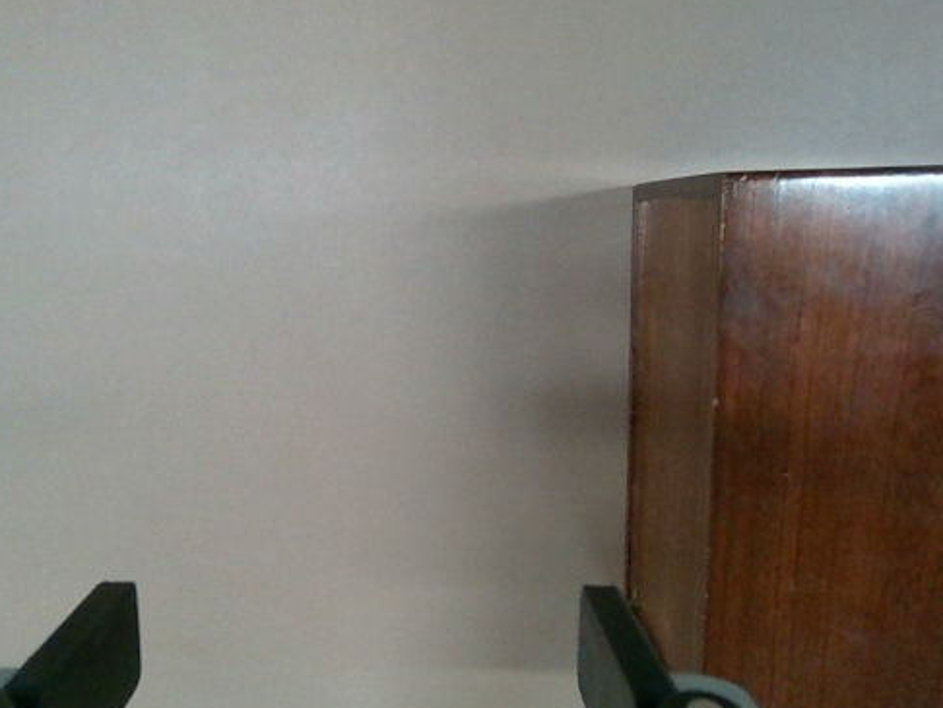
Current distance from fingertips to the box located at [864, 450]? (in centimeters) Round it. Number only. 32
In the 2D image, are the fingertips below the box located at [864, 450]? yes
